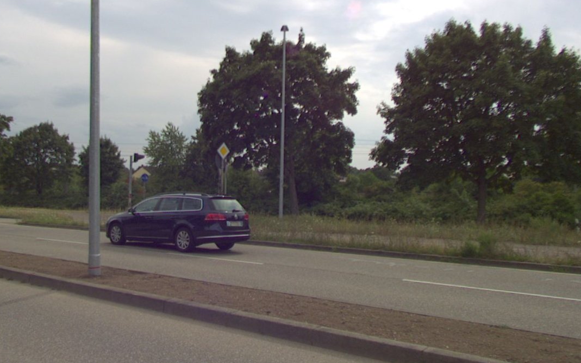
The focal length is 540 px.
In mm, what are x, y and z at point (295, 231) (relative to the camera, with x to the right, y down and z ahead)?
(126, 1472, 16539)

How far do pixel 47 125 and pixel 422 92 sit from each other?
5758 centimetres

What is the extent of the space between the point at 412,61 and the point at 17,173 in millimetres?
54204

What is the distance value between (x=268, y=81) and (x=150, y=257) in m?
21.5

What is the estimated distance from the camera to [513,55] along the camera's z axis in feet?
107

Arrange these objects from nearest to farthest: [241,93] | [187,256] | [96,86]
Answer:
[96,86]
[187,256]
[241,93]

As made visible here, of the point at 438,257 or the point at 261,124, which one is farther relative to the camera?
the point at 261,124

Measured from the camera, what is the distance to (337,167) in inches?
1393

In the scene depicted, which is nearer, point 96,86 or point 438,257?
point 96,86

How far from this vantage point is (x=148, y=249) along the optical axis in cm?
1292

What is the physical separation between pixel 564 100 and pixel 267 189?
4417cm

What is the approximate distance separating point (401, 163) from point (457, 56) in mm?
6755

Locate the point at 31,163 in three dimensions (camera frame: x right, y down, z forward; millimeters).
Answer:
(-34488, -2365, 68408)

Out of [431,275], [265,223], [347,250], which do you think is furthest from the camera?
[347,250]

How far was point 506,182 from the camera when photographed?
38.5 m

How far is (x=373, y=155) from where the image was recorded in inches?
1466

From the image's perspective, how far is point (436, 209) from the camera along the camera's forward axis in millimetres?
67138

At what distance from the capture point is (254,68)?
29.8m

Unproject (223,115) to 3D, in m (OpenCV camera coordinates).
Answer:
(-3.99, -3.81, 31.95)

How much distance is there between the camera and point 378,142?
3823cm

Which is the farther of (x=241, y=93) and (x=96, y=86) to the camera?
(x=241, y=93)

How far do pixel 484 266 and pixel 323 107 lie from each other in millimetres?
24024

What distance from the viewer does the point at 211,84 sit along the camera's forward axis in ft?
107
